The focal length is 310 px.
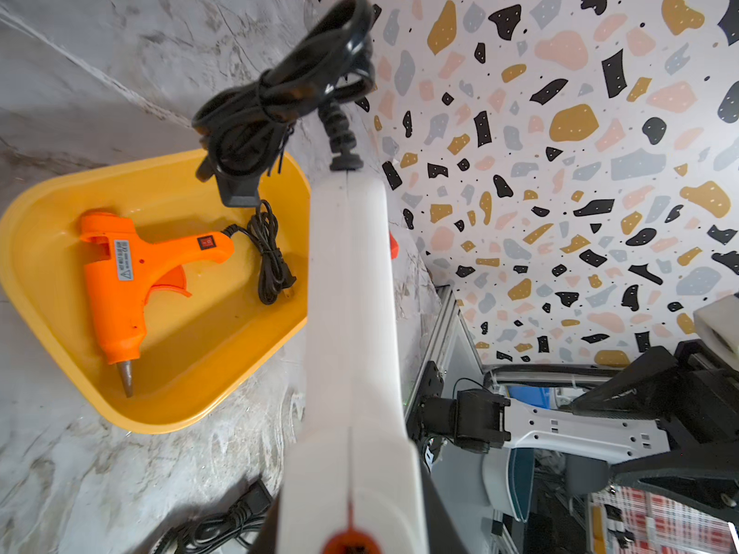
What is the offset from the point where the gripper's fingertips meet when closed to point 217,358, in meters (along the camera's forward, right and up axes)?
(0.185, -0.137, -0.016)

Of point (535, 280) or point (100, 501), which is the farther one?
point (535, 280)

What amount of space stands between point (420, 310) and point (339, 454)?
1.899ft

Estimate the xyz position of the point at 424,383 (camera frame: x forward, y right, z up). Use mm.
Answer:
(589, 103, -191)

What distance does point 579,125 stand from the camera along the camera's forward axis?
510 mm

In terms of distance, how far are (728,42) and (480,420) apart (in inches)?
21.96

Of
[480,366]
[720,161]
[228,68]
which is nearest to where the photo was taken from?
[228,68]

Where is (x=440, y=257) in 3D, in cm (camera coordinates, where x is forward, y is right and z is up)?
(73.3, 16.4, 4.0)

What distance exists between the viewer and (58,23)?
0.765 ft

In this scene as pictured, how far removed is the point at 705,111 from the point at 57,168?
0.736m

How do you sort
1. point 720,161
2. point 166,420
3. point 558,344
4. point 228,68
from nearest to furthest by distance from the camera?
1. point 166,420
2. point 228,68
3. point 720,161
4. point 558,344

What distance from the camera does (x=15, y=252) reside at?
6.25 inches

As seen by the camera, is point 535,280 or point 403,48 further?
point 535,280

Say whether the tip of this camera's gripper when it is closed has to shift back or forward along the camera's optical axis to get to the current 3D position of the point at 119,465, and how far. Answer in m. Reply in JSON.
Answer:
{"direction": "forward", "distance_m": 0.127}

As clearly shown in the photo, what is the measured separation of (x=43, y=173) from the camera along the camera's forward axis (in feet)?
0.696

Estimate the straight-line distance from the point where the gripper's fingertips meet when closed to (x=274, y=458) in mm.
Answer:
280

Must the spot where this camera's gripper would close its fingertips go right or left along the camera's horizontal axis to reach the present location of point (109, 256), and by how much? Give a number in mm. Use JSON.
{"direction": "left", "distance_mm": 185}

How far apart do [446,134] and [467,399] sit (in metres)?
0.442

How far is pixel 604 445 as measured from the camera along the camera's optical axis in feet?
1.345

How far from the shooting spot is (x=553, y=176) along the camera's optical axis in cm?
56.1

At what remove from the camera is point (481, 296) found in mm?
751

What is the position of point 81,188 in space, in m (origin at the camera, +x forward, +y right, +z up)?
(0.183, -0.174, 0.050)

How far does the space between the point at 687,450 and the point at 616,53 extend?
0.481 metres

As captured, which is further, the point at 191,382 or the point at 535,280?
the point at 535,280

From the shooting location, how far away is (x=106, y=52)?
25.6 cm

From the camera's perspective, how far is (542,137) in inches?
21.10

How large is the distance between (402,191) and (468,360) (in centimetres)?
42.3
